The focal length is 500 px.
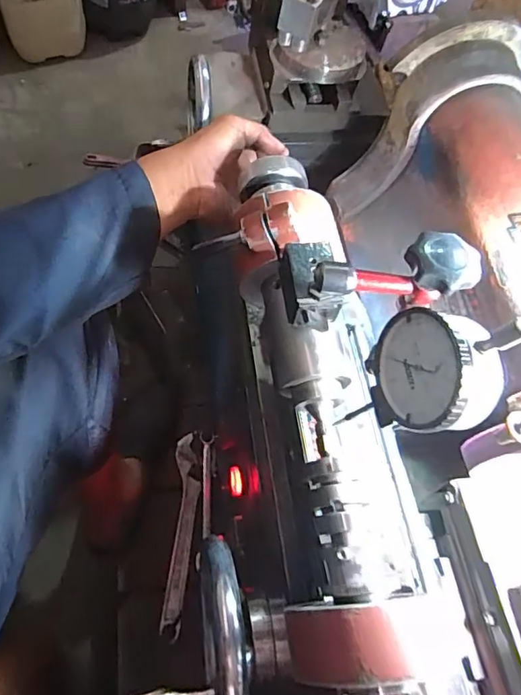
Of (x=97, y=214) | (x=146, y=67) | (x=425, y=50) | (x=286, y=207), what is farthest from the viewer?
(x=146, y=67)

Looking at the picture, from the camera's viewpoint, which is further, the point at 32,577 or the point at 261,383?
the point at 32,577

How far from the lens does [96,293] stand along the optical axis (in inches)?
15.40

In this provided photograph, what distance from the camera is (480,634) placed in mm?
432

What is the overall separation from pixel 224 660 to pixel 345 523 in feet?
0.521

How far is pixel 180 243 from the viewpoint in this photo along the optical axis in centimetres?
106.4

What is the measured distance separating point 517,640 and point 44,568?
0.840 metres

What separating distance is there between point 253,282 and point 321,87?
1.174 ft

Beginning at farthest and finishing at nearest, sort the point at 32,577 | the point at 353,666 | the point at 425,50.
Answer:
the point at 32,577, the point at 425,50, the point at 353,666

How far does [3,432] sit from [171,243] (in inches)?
29.02

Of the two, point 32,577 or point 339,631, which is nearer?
point 339,631

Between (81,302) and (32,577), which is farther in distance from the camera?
(32,577)

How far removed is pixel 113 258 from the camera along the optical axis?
38.0cm

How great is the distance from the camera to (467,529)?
441mm

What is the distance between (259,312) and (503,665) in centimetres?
33.5

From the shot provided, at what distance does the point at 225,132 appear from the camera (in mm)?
412

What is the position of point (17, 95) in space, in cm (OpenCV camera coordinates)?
(-74.4, -77.1, 134.1)

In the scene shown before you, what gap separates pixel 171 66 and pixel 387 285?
1483mm

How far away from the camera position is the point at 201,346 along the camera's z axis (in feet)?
3.298

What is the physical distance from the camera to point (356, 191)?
57.0 cm

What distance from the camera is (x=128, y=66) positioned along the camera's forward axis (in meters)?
1.456

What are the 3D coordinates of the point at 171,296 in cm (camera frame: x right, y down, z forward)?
(-18.8, -11.5, 101.8)

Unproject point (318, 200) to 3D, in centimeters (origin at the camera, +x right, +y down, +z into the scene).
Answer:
(4.2, -11.4, 36.9)
